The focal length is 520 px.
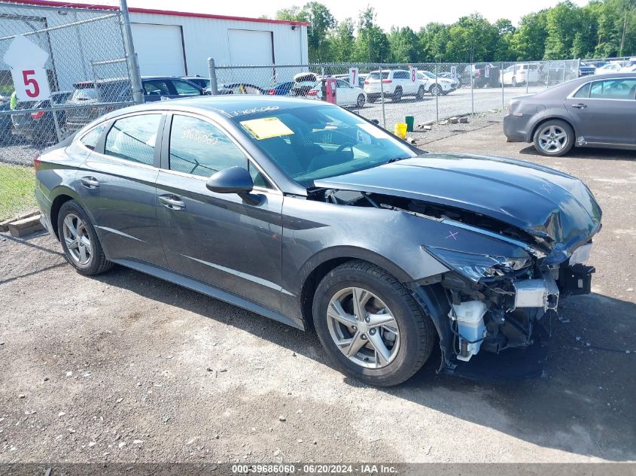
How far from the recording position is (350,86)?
1308 centimetres

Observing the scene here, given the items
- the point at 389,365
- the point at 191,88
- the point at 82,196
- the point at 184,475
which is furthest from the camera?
the point at 191,88

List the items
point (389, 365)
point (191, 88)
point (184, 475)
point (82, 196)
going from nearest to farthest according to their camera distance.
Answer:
1. point (184, 475)
2. point (389, 365)
3. point (82, 196)
4. point (191, 88)

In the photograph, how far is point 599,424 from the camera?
2777mm

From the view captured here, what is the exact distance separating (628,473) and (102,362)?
319cm

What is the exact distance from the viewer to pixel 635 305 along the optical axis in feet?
13.2

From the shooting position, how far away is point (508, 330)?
293cm

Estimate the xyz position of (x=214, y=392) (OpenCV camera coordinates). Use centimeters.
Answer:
(-64, 96, 324)

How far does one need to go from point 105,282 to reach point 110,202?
0.96 m

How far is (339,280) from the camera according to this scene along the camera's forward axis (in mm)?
3090

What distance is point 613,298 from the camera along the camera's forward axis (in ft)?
13.6

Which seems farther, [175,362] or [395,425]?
[175,362]

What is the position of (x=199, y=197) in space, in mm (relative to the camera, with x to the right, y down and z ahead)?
(-846, -289, 3725)

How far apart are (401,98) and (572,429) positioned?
19241 mm

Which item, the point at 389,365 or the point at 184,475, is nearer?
the point at 184,475

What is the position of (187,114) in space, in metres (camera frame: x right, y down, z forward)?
(-1.00, -0.95, 4.01)

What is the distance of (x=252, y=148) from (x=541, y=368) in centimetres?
226

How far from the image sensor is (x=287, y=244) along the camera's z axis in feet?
10.9

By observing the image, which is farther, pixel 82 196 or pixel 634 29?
pixel 634 29

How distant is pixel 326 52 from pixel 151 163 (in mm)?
56904

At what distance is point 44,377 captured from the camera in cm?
348

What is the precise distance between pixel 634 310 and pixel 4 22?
20.0m

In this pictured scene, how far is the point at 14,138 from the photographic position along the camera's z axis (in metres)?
13.9
